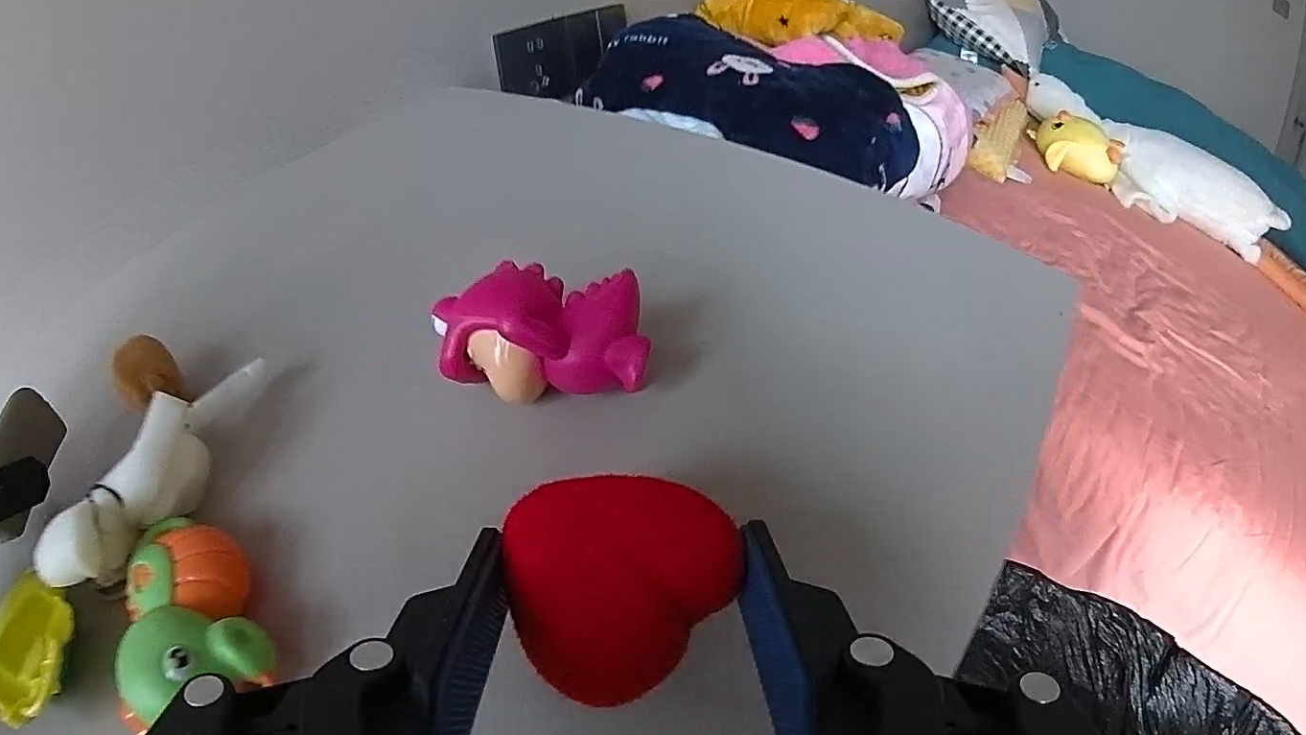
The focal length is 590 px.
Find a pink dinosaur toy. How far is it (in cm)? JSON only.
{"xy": [510, 334], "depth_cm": 16.5}
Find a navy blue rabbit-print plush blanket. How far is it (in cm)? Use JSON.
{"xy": [675, 70], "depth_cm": 44.6}
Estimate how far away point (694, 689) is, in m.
0.124
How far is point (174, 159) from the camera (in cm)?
30.3
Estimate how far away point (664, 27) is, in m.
0.481
